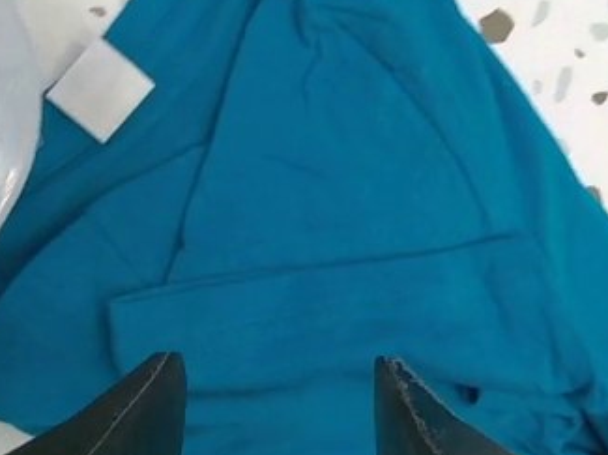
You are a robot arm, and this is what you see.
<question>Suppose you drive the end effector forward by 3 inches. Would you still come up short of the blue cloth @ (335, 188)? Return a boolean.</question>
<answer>true</answer>
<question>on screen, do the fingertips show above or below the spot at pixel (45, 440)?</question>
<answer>above</answer>
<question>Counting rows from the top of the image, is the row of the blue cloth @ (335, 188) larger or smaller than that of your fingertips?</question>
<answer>smaller</answer>
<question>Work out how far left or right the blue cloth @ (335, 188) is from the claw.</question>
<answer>right: 1.6 centimetres</answer>
